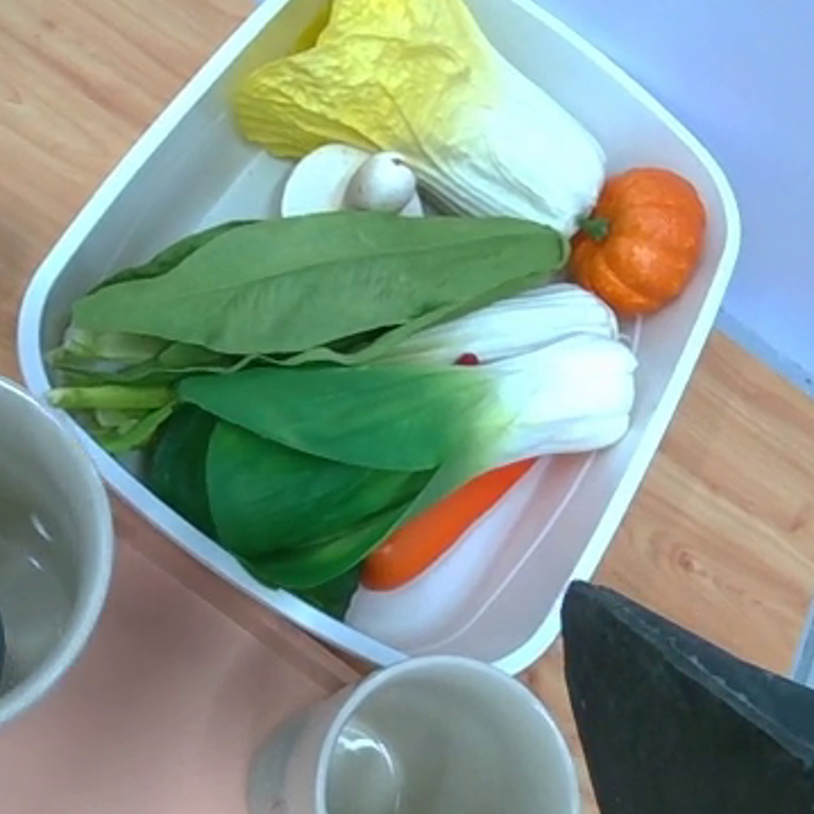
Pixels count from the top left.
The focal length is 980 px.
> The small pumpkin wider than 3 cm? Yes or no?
yes
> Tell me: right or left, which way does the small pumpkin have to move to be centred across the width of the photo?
left
